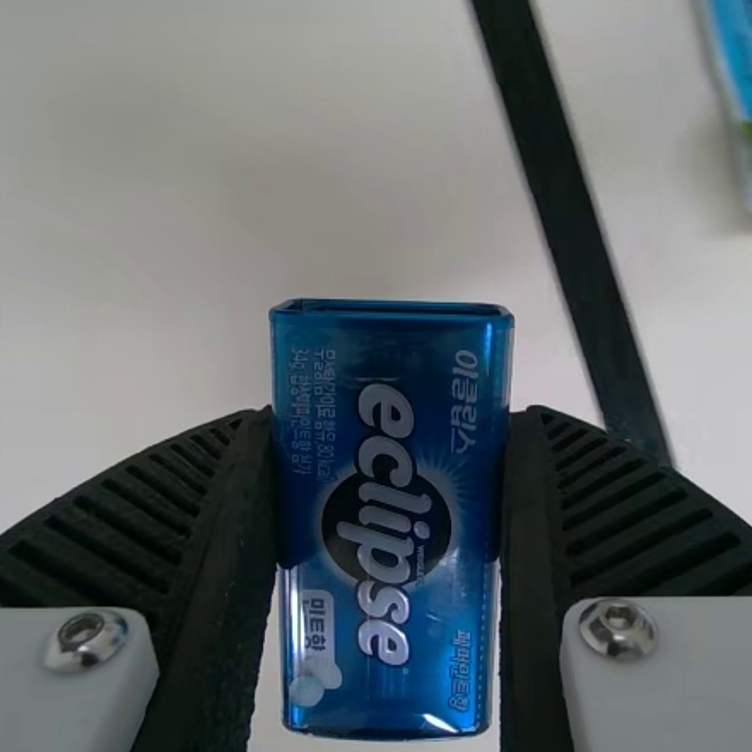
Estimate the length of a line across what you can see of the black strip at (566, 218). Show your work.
Real size ~ 1.7 cm
Endpoints: (543, 226), (595, 210)
Size in the image = sqrt((595 - 543)**2 + (226 - 210)**2) = 54 px
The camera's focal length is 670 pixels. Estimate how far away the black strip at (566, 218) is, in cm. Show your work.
Distance = focal length * real size / size in the image = 670 * 1.7 / 54 = 21.1 cm
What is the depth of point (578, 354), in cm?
21.4
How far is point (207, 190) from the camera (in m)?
0.216
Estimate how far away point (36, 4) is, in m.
0.212
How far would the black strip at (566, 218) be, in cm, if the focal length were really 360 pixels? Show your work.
Distance = focal length * real size / size in the image = 360 * 1.7 / 54 = 11.3 cm
